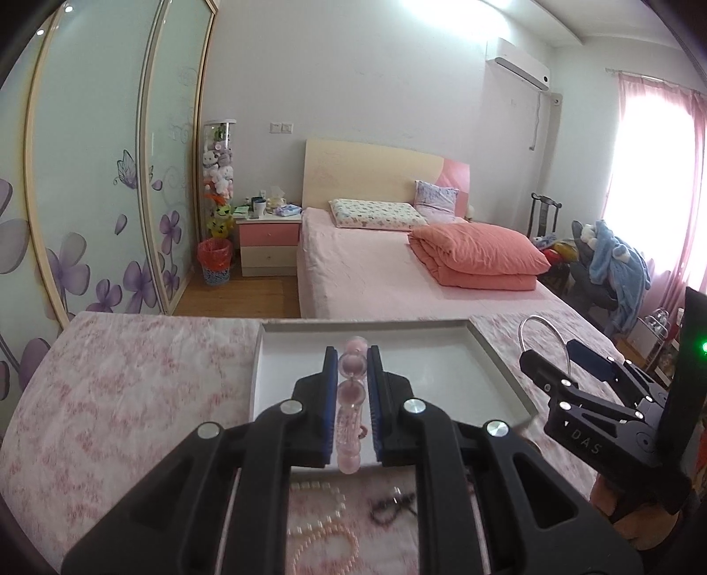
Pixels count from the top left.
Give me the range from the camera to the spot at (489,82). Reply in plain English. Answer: Its depth is about 1.84 meters.
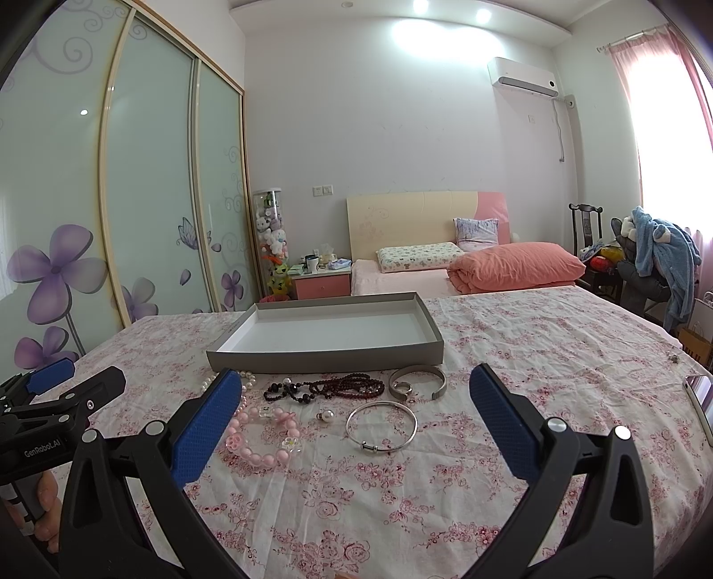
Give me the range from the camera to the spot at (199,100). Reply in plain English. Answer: Its depth is about 1.34 meters.
